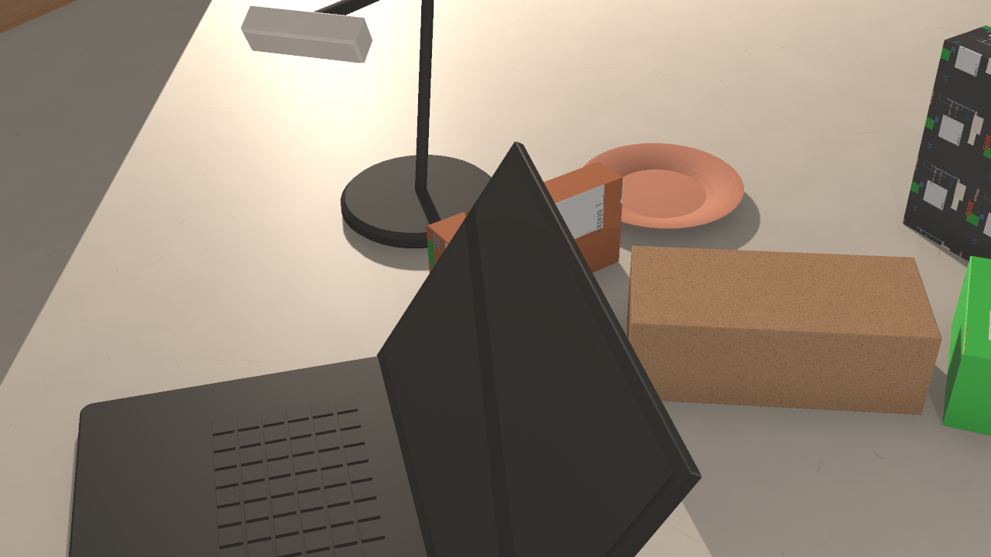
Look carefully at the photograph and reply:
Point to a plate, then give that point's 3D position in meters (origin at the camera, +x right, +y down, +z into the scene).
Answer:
[672,185], at (0.181, -0.095, 1.170)

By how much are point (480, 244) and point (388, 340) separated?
0.449ft

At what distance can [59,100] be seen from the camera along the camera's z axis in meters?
1.359

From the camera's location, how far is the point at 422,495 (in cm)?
80.4

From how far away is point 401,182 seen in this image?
115.6 cm

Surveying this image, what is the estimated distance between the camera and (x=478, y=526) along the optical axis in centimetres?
73.0

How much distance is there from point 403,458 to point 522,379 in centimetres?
15.1

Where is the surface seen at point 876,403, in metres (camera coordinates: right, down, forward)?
(0.296, 0.097, 0.890)

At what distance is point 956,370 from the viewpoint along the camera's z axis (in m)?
0.861

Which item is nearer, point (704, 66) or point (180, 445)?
point (180, 445)

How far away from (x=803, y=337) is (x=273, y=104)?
28.74 inches

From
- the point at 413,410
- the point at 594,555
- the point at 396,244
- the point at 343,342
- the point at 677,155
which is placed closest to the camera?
the point at 594,555

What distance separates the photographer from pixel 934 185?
3.485 feet

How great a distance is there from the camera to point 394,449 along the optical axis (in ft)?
2.805

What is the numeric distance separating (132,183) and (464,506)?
627 millimetres

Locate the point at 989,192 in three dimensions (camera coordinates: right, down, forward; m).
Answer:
(0.437, -0.076, 1.013)

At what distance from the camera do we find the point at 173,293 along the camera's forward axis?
104.0 centimetres

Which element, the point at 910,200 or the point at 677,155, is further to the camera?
the point at 677,155
